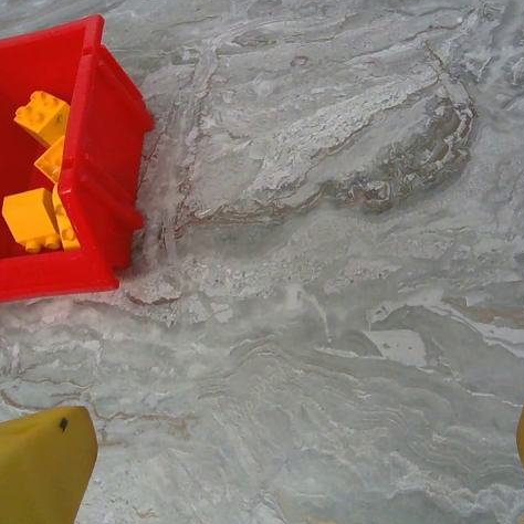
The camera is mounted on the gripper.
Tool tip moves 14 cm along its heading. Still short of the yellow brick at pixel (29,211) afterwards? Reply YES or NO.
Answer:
YES
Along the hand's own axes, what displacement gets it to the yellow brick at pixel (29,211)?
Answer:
19.0 cm left, 2.3 cm down and 21.4 cm forward
